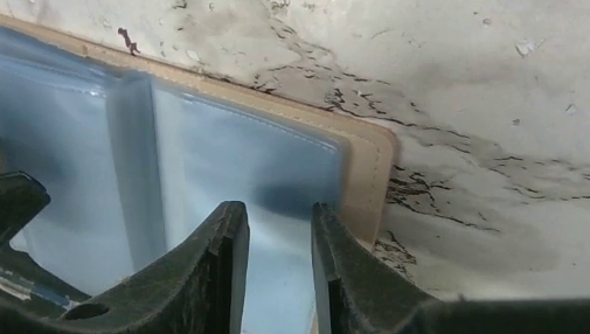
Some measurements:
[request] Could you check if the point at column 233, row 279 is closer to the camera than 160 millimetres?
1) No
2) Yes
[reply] 2)
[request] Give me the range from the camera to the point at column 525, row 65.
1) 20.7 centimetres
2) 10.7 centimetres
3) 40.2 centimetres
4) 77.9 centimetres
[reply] 2)
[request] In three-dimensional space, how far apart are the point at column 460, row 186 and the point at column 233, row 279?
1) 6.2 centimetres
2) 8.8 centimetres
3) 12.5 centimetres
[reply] 1)
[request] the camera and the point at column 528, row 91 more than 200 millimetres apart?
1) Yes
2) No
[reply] 2)
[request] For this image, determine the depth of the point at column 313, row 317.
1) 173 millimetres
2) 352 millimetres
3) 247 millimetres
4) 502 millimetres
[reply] 1)
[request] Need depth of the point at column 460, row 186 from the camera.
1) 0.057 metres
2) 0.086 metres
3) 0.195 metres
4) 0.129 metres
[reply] 4)
